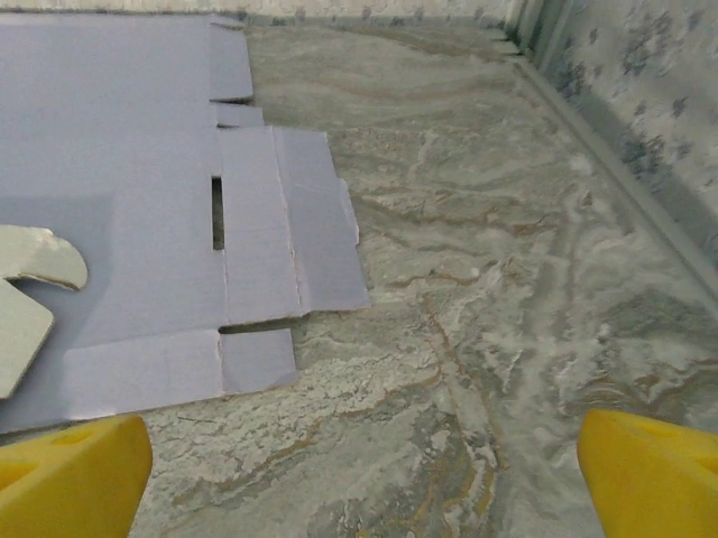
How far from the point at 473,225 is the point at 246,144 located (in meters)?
0.135

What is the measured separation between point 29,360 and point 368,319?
0.129 meters

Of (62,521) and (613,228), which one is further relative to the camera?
(613,228)

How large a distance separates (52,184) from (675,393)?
308 millimetres

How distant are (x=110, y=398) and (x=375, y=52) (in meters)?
0.315

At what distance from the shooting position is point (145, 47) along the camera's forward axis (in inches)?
12.89

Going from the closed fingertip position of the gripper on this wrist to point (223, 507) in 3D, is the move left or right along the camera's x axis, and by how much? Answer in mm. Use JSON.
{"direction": "left", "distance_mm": 46}

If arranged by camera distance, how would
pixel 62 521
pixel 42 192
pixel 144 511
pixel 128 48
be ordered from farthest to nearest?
pixel 128 48
pixel 42 192
pixel 144 511
pixel 62 521

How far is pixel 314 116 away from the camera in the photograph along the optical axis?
29.0 cm

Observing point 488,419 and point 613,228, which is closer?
point 488,419

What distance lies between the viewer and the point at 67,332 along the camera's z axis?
6.89 inches

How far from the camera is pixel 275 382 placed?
0.559 ft

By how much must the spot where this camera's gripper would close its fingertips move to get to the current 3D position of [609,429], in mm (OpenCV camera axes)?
(47, -5, -10)

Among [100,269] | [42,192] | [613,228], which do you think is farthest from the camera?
[613,228]

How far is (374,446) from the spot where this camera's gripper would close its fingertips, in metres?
0.073

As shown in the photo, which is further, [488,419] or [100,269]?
[100,269]

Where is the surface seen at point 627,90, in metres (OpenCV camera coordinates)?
(0.216, -0.145, 0.351)

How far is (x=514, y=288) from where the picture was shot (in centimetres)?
21.1

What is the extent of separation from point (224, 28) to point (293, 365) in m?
0.310

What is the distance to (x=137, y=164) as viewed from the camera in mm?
235

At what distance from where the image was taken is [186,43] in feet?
1.103

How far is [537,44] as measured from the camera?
424 mm

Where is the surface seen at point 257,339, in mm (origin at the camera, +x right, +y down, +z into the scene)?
(-42, 28, 179)

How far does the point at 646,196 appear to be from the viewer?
279mm

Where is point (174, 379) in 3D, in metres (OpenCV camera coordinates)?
(-0.071, 0.042, 0.166)

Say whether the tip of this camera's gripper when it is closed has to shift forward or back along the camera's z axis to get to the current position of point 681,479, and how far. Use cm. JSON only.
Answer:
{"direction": "back", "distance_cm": 2.8}

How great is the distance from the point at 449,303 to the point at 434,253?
3.0cm
